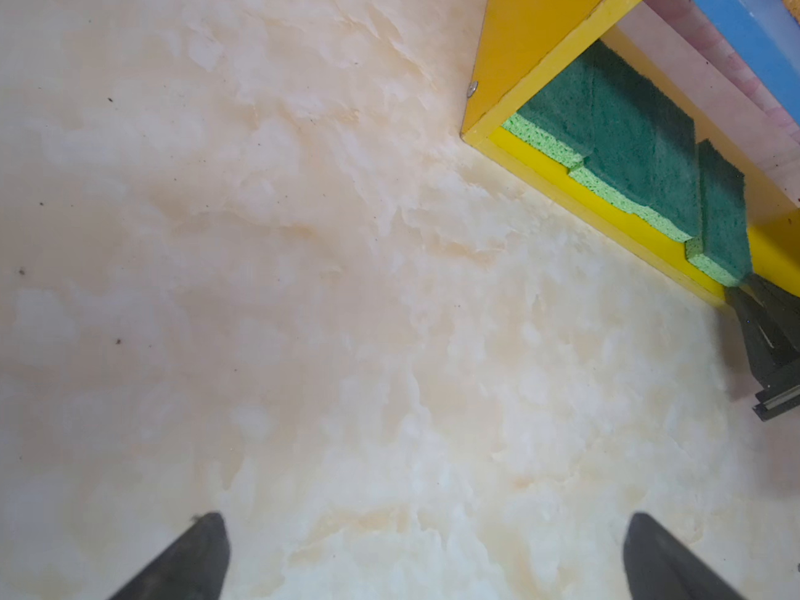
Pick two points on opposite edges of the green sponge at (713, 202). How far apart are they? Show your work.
True size ~ 12.7 cm
Edges: (707, 140), (721, 283)
Size in the image = sqrt((721 - 707)**2 + (283 - 140)**2) = 144 px
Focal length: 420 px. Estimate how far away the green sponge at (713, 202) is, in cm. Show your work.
Depth = focal length * true size / size in the image = 420 * 12.7 / 144 = 37.0 cm
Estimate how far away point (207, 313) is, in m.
0.178
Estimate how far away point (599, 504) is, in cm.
27.2
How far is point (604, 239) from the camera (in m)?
0.335
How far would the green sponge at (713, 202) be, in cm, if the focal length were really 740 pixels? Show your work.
Depth = focal length * true size / size in the image = 740 * 12.7 / 144 = 65.3 cm
